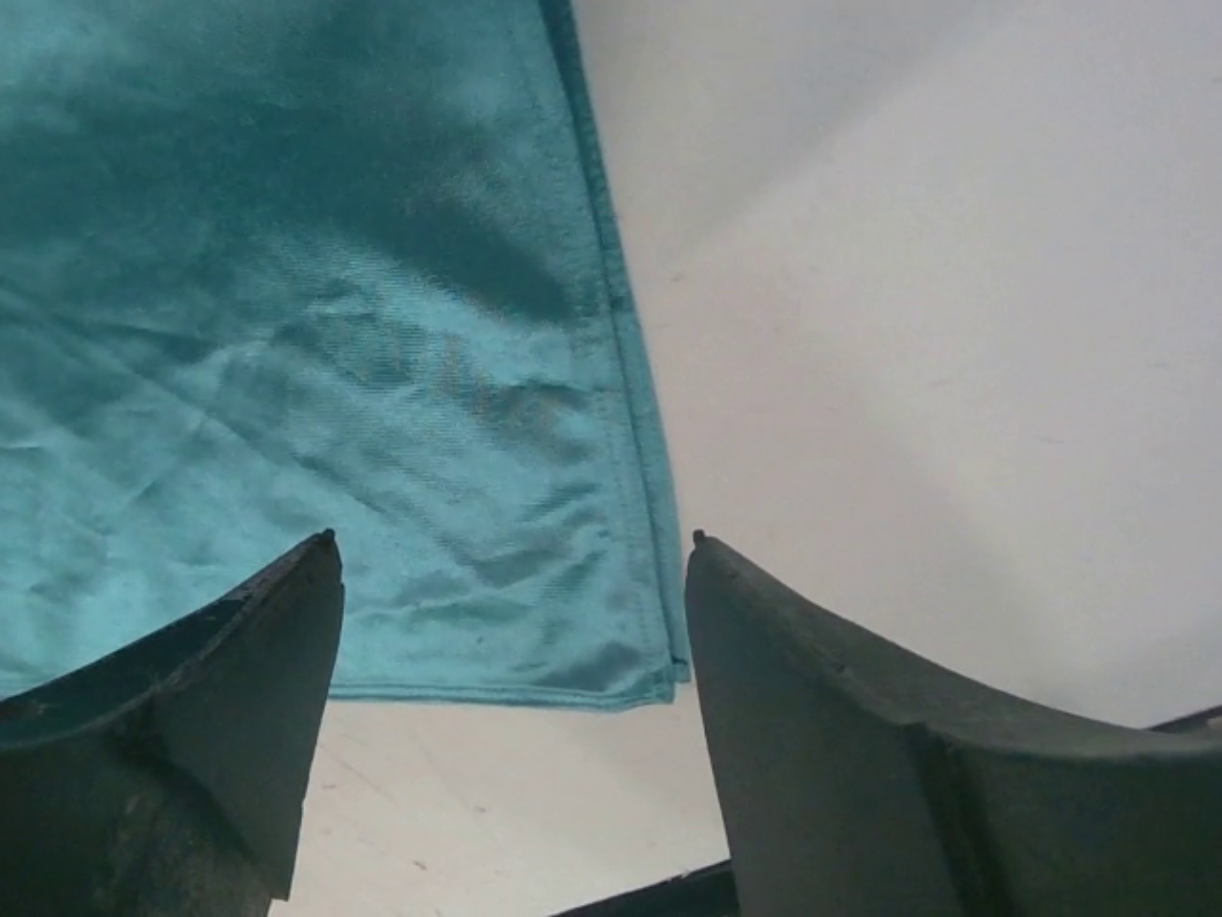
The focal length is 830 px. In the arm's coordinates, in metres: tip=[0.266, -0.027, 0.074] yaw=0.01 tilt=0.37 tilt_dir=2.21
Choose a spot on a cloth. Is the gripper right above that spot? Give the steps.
Cloth: at (167, 300)
Going straight down, the gripper lands at: (572, 384)
Error right in the image ≈ -0.106 m
Error up in the image ≈ 0.014 m
Image right, in the arm's axes = (cos(yaw), sin(yaw)) = (cos(0.01), sin(0.01)) = (1.000, 0.010)
Image up, in the arm's axes = (-sin(yaw), cos(yaw)) = (-0.010, 1.000)
Move = error right * image right + error up * image up = -0.106 * (1.000, 0.010) + 0.014 * (-0.010, 1.000) = (-0.106, 0.013) m
Target = tip + move = (0.266, -0.027) + (-0.106, 0.013) = (0.160, -0.014) m
Length of the move = sqrt((-0.106)^2 + 0.013^2) = 0.107 m
Lined up (within 0.02 m)? 0.107 >= 0.02, so no
